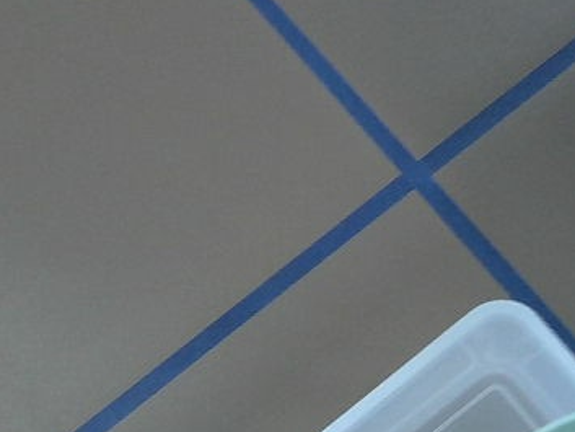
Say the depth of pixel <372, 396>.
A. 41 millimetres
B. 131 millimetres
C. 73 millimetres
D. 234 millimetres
D. 234 millimetres
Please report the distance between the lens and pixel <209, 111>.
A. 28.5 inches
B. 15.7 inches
B. 15.7 inches
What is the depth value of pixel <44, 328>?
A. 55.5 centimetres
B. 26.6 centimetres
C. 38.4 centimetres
C. 38.4 centimetres
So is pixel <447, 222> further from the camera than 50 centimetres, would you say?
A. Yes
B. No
B. No
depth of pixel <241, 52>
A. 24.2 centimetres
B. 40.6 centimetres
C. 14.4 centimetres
B. 40.6 centimetres
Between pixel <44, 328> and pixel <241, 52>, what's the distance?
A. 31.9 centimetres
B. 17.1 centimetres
B. 17.1 centimetres
